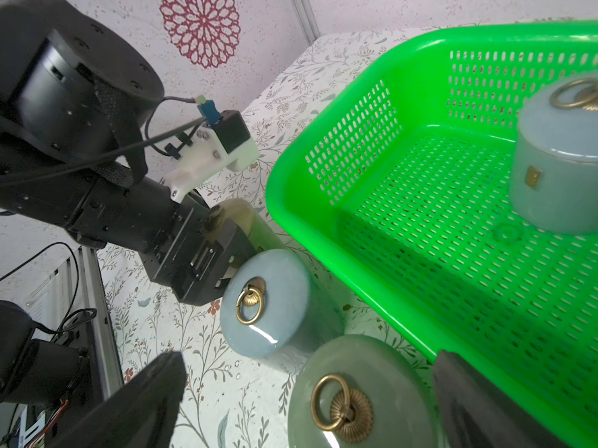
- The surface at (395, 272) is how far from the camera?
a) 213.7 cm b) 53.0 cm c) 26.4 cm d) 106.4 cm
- c
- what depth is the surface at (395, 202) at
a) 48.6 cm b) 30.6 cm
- b
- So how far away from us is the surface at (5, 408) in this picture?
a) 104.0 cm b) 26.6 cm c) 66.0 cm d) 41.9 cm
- d
